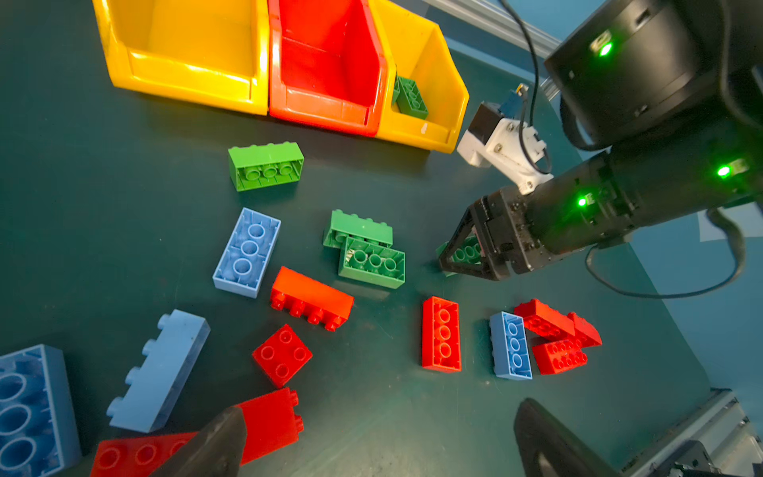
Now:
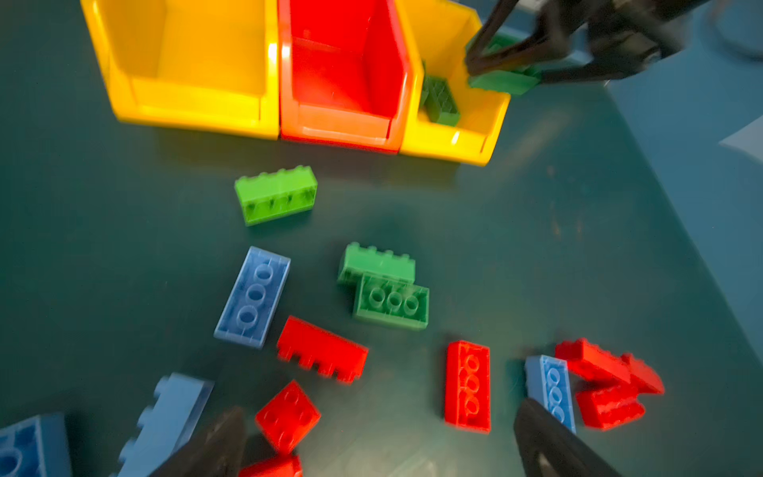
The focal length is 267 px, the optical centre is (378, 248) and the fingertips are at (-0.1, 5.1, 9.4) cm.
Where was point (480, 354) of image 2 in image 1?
[450, 309]
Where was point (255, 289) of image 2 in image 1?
[248, 245]
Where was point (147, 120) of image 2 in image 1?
[143, 89]
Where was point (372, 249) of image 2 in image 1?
[354, 216]
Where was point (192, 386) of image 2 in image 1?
[194, 320]
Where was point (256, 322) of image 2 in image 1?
[250, 272]
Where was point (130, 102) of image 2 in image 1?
[127, 71]
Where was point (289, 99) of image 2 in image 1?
[278, 83]
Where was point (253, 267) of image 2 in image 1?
[246, 226]
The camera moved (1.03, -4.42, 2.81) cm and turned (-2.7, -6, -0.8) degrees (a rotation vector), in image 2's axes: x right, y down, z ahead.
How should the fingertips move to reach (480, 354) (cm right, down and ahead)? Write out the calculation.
Match in image 1: (450, 309)
Lens distortion: small
Without the rotation = (450, 309) rotated by (2.7, 6, 0.8) degrees = (479, 299)
Parallax in y = 299 - 354 = -55 px
Pixels from centre = 299 - 248 = 51 px
Depth = (focal length * move down - pixels from centre * move ahead) / parallax = (267 * (-4.42) - 51 * 2.81) / (-55) = (-1180.14 - 143.31) / (-55) = -1323.45 / (-55) = 24.1 cm
Right of the camera ≈ 9.1 cm
Down from the camera ≈ 8.9 cm
From the fingertips = (right, down, depth) - fingertips = (9.1, 8.9, 24.1) - (-0.1, 5.1, 9.4) = (9.2, 3.8, 14.7) cm
If I closed now, would that point be between the fingertips? no
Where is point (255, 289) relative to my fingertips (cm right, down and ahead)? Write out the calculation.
Match in image 1: (248, 245)
Lens distortion: small
Without the rotation = (248, 245) rotated by (2.7, 6, 0.8) degrees = (281, 231)
Parallax in y = 231 - 289 = -58 px
Pixels from centre = 231 - 248 = -17 px
Depth = (focal length * move down - pixels from centre * move ahead) / parallax = (267 * (-4.42) - (-17) * 2.81) / (-58) = (-1180.14 - (-47.77)) / (-58) = -1132.37 / (-58) = 19.5 cm
Right of the camera ≈ -9.0 cm
Down from the camera ≈ 2.8 cm
From the fingertips = (right, down, depth) - fingertips = (-9.0, 2.8, 19.5) - (-0.1, 5.1, 9.4) = (-8.9, -2.3, 10.1) cm
If I closed now, would that point be between the fingertips? no
